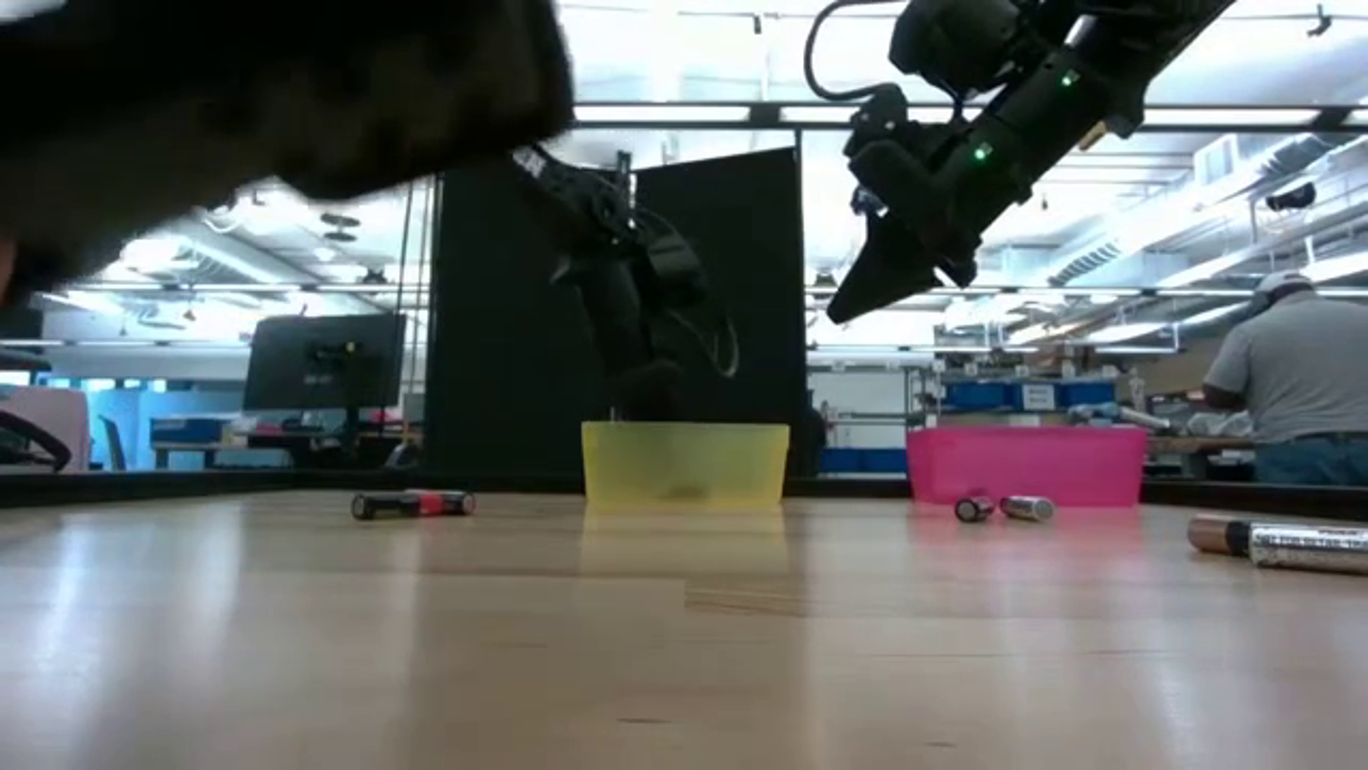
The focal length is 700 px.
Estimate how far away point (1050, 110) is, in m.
0.407
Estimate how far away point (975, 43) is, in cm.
41.9
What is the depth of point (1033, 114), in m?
0.410
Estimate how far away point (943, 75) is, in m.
0.443
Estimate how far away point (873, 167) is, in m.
0.386
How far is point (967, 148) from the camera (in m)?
0.426
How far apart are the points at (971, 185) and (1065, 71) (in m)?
0.078
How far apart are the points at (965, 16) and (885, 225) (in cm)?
13.1
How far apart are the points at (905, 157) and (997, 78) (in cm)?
12.1
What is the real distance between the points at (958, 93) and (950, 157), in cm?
5.1
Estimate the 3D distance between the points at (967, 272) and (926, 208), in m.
0.148
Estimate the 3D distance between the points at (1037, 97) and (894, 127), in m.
0.081
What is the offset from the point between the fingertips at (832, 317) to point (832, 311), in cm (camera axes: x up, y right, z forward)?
0.4, -0.1, -0.6
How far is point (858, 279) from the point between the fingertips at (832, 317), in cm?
3.4
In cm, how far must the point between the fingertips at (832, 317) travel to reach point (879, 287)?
4.2
